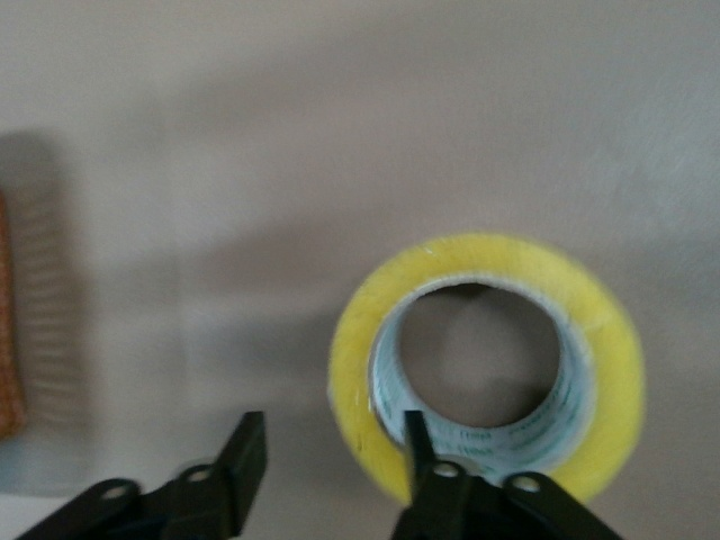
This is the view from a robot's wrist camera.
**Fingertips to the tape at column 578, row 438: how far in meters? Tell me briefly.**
0.090 meters, roughly.

